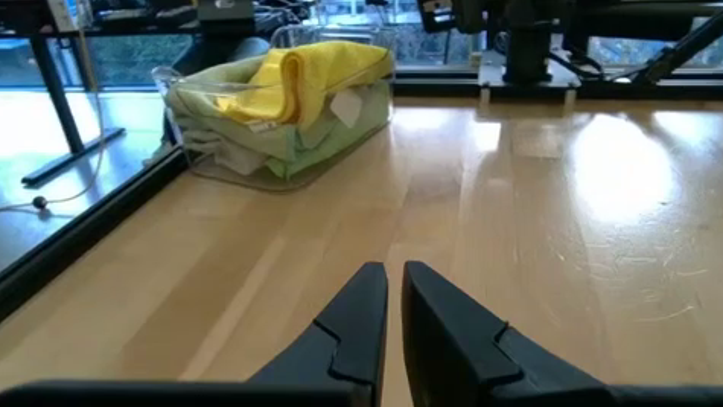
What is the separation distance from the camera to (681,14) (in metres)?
0.810

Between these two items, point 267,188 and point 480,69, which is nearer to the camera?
point 267,188

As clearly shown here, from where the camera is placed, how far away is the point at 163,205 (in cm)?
45.6

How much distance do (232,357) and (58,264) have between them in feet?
0.587

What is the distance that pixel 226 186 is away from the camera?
481 millimetres

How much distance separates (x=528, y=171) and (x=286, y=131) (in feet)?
0.763

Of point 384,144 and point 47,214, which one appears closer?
point 384,144

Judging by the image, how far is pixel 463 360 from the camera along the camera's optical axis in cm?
6.4

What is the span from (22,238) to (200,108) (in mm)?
2034

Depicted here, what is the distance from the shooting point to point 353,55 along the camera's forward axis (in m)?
0.511

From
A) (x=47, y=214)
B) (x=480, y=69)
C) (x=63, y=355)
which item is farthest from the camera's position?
(x=47, y=214)

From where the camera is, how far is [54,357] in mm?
292

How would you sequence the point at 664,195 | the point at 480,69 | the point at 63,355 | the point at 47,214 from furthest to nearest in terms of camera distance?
1. the point at 47,214
2. the point at 480,69
3. the point at 664,195
4. the point at 63,355

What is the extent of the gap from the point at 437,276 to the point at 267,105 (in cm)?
39.1

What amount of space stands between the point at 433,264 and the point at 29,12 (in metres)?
2.299

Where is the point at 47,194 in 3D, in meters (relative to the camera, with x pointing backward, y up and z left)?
(-2.377, 0.045, 1.546)

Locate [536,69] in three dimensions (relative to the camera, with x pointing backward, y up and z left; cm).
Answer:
(-63.8, 17.3, -22.6)

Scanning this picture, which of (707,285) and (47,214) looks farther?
(47,214)

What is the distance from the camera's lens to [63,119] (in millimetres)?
2693

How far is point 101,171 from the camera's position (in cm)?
259.7

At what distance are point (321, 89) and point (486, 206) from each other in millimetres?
191

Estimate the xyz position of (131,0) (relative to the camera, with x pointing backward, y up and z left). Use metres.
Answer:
(-2.268, 0.951, 1.079)

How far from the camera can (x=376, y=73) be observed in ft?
1.812
